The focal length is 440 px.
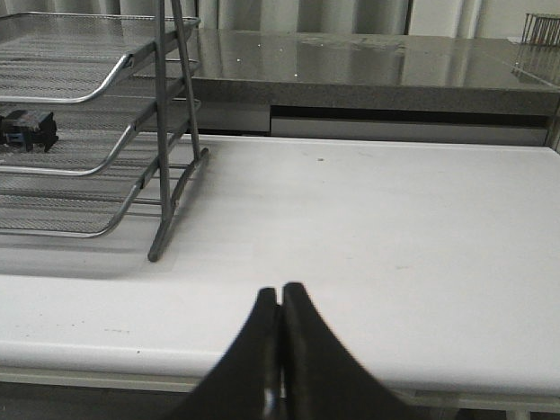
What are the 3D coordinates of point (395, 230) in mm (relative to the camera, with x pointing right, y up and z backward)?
(131, -23, -503)

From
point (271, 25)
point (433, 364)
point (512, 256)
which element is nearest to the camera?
point (433, 364)

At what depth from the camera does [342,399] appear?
6.6cm

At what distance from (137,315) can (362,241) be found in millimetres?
241

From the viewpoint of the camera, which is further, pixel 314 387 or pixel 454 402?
pixel 454 402

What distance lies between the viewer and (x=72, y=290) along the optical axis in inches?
15.67

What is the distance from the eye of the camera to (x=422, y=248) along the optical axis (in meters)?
0.474

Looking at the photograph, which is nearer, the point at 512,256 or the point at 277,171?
the point at 512,256

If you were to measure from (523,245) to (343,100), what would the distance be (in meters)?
0.347

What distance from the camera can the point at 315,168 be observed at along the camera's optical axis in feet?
2.101

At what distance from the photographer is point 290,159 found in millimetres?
665

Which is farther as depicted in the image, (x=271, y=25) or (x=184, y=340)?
(x=271, y=25)

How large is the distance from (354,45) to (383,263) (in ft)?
2.464

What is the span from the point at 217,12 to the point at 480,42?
709 millimetres

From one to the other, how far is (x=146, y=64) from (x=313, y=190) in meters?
0.265

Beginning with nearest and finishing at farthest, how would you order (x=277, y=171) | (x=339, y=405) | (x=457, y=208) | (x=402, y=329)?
1. (x=339, y=405)
2. (x=402, y=329)
3. (x=457, y=208)
4. (x=277, y=171)

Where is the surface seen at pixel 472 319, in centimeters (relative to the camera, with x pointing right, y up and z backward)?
(16.3, -9.3, -38.3)

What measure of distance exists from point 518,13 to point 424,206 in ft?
3.150

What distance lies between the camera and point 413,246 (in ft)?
1.560

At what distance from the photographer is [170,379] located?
343 millimetres

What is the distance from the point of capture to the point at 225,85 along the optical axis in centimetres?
70.3

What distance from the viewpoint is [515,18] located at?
3.976 ft

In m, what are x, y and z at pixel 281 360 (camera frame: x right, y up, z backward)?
(0.000, -0.031, -0.092)
